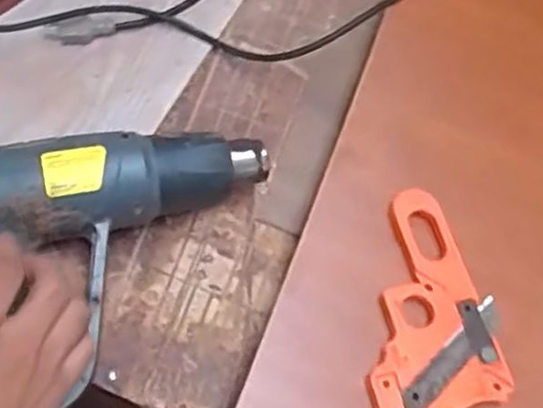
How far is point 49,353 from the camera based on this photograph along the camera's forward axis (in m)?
0.408

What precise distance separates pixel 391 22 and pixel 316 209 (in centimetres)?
19.6

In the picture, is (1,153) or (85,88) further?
(85,88)

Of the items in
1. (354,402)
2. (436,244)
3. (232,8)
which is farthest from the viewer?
(232,8)

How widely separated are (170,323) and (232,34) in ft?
0.913

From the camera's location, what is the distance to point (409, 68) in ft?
2.108

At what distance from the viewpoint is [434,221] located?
0.553 meters

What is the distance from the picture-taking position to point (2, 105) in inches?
23.80

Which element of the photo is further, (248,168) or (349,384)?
(248,168)

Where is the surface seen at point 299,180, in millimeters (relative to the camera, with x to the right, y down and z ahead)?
(22, -20, 605)

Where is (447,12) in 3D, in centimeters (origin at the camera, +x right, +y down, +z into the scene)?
(15.4, -17.1, 66.7)

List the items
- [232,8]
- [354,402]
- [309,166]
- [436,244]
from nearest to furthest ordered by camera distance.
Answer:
1. [354,402]
2. [436,244]
3. [309,166]
4. [232,8]

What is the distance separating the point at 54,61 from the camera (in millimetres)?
626

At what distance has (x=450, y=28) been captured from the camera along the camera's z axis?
0.662 m

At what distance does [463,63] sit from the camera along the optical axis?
2.139ft

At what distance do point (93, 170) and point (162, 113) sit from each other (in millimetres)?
131

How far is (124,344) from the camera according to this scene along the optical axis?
1.764ft

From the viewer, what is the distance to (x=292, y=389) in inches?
19.67

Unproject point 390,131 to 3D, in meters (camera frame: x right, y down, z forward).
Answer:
(0.096, -0.060, 0.616)

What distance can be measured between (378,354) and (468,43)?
300mm

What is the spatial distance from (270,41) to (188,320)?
0.278m

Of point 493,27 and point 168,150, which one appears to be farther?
point 493,27

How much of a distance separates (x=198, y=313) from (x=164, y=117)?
6.74 inches
